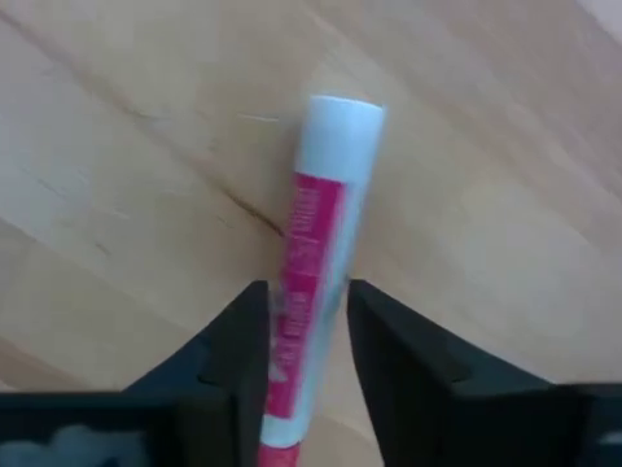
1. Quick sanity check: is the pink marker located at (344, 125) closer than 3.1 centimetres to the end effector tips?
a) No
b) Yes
a
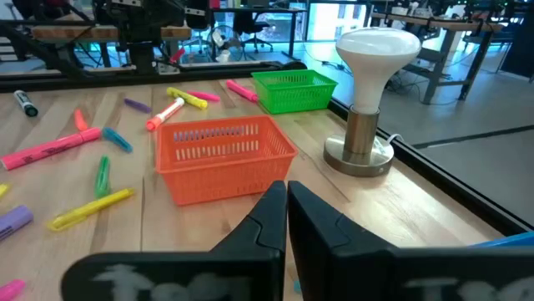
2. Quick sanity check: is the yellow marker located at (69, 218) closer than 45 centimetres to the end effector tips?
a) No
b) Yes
b
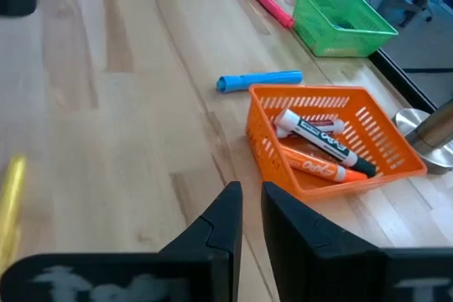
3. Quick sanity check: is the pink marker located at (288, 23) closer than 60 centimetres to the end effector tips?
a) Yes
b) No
a
